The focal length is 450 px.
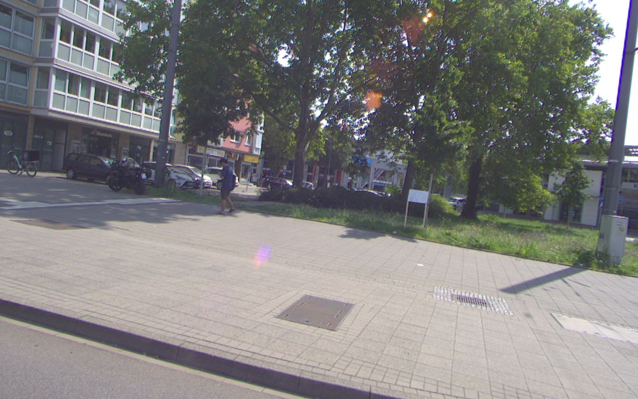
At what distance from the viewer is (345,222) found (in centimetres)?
1474

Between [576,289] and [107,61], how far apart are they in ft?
93.4

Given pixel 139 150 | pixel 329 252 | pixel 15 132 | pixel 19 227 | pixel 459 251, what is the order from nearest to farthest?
pixel 19 227 → pixel 329 252 → pixel 459 251 → pixel 15 132 → pixel 139 150

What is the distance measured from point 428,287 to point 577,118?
27532 millimetres

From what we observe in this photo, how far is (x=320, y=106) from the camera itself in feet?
112

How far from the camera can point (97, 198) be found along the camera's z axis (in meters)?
14.2

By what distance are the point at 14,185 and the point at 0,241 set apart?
402 inches

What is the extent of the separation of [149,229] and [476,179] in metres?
32.0

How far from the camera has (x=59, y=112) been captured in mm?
25299

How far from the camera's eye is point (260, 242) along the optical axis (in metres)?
9.98

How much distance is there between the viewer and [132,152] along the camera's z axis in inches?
1416

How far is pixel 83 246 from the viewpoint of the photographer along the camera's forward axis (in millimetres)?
7123

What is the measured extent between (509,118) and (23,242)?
92.1ft

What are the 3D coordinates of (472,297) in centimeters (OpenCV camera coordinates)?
(247, 153, 751)

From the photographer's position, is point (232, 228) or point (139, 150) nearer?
point (232, 228)

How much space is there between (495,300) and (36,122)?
2704 cm

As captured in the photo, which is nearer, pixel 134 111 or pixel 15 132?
pixel 15 132

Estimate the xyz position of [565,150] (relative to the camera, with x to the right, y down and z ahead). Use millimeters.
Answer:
(17651, -3373, 33306)

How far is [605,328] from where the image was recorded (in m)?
6.65

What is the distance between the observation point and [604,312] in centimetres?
766

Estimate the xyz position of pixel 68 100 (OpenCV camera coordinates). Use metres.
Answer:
(-14.64, -5.54, 25.83)

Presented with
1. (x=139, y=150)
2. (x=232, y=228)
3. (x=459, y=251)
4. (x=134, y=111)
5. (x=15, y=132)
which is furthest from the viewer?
(x=139, y=150)
